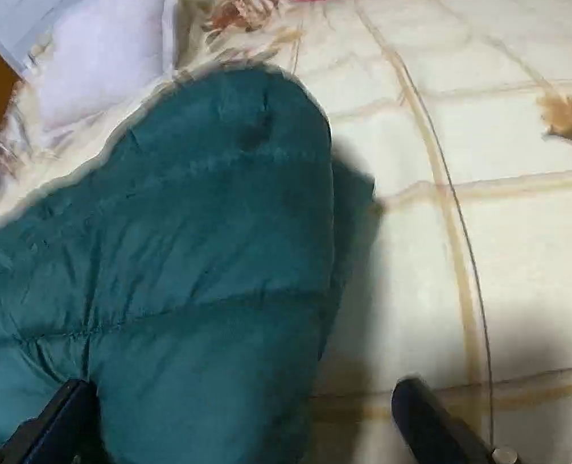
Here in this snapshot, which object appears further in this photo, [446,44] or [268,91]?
[446,44]

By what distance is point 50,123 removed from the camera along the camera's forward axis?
678mm

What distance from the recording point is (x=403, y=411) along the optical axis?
0.092 meters

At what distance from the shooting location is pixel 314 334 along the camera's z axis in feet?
0.305

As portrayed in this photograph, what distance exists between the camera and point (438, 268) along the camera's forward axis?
134 millimetres

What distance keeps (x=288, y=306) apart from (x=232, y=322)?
0.015 meters

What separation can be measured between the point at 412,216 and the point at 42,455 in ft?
0.542

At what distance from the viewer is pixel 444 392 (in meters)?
0.101

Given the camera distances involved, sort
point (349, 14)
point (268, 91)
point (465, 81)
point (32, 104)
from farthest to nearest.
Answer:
point (32, 104) → point (349, 14) → point (465, 81) → point (268, 91)

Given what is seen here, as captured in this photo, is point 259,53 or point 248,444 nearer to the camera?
point 248,444

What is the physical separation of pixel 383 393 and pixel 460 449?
0.157ft

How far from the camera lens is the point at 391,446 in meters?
0.096

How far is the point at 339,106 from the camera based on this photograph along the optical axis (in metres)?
0.252

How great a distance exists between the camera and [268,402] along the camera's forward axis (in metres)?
0.076

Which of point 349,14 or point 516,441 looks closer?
point 516,441

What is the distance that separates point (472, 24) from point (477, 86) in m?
0.153

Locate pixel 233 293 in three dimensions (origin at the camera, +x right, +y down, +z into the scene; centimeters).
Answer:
(-1.4, 1.7, 9.5)

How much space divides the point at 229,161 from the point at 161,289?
0.174 feet

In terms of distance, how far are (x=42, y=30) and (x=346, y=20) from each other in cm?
108.3

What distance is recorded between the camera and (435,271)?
0.437 ft

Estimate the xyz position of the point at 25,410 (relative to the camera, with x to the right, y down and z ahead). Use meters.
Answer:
(-0.093, 0.062, 0.088)

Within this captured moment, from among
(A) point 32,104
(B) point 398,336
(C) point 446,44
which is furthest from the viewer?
(A) point 32,104

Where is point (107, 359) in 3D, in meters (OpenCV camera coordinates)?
(-0.055, 0.039, 0.094)
